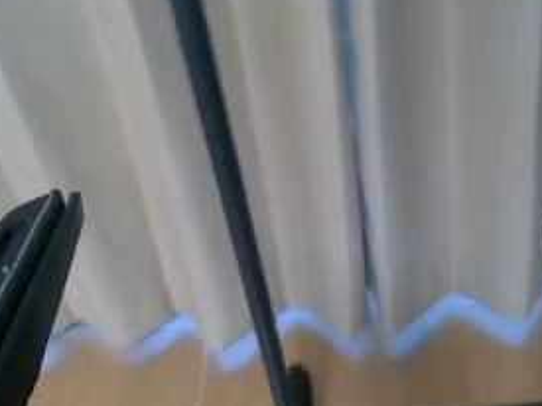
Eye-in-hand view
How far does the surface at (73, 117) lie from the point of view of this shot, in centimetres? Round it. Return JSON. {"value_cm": 83}
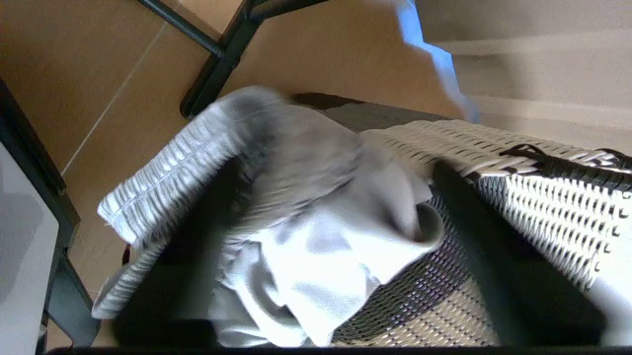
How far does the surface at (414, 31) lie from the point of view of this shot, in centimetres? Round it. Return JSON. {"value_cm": 69}
